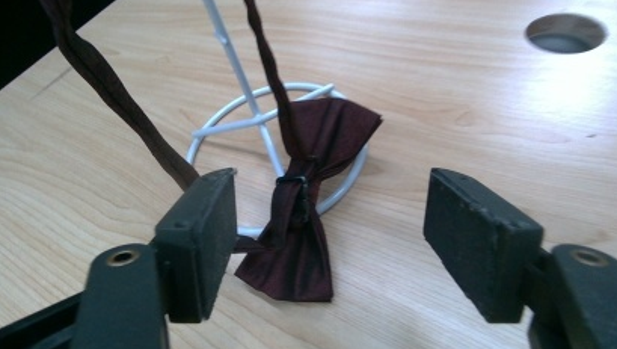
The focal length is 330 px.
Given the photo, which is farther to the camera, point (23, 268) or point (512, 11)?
point (512, 11)

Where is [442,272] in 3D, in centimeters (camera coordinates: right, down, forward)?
(6.8, 5.0, 16.7)

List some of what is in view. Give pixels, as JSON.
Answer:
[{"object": "bow tie", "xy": [299, 219]}]

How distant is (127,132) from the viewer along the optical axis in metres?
0.288

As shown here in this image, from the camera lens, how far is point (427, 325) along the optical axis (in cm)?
15.5

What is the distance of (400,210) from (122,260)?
0.155 meters

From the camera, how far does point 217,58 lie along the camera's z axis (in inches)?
12.59

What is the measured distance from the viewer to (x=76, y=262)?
8.68 inches

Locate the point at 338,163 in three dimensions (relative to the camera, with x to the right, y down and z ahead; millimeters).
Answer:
(17, -6, 187)

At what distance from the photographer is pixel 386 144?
0.721ft

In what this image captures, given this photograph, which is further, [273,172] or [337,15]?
[337,15]

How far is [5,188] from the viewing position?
28.4cm

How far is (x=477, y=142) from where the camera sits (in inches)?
8.12

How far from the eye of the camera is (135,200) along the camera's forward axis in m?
0.241

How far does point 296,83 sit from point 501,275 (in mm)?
220

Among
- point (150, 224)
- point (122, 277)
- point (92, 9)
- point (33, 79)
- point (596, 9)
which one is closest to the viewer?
point (122, 277)

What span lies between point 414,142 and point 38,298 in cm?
26.7

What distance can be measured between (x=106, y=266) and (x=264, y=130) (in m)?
0.165
